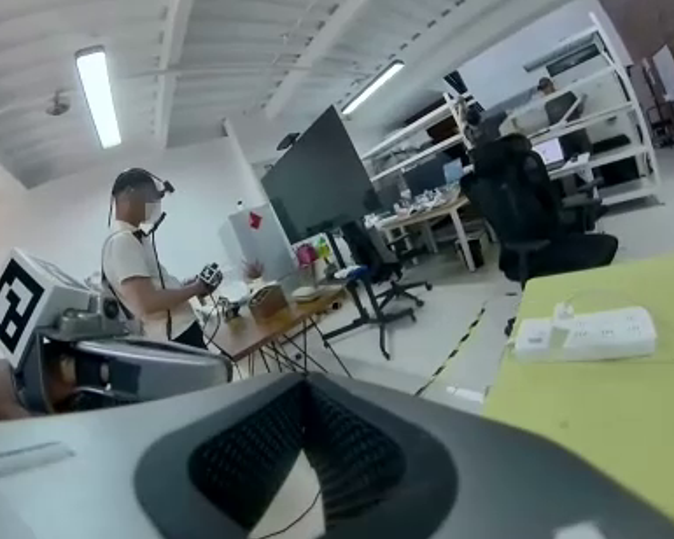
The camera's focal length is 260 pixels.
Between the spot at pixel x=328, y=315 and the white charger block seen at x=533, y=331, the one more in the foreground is the white charger block seen at x=533, y=331.
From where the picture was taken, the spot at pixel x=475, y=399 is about 1.20 m away.
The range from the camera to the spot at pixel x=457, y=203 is 2.60 m.
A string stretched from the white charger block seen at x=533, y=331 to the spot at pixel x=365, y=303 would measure 2.60 m.
